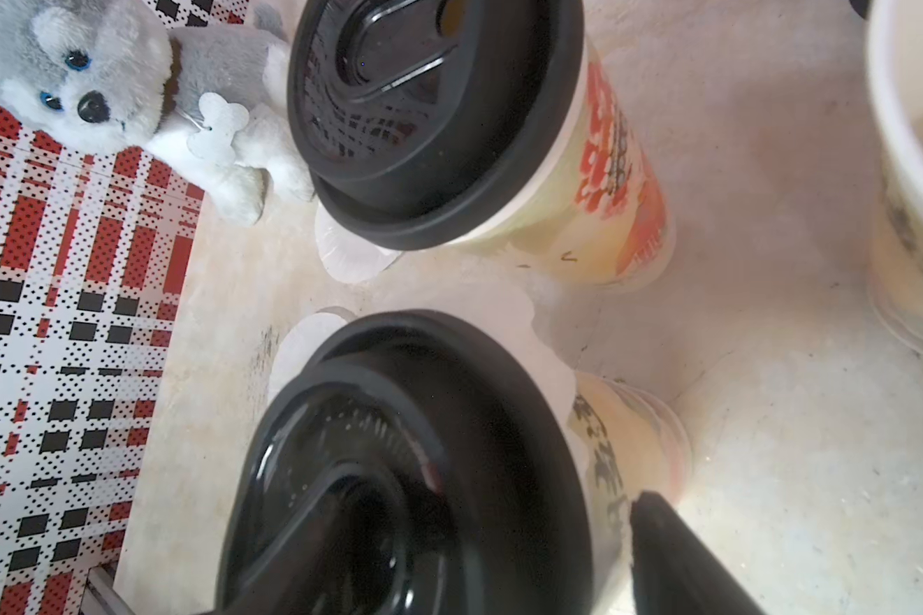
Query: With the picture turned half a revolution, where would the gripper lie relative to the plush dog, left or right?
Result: left
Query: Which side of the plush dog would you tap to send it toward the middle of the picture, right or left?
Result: left
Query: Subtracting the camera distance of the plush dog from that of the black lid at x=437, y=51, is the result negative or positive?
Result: negative
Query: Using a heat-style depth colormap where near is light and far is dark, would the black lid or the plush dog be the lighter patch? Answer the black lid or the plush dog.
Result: the black lid
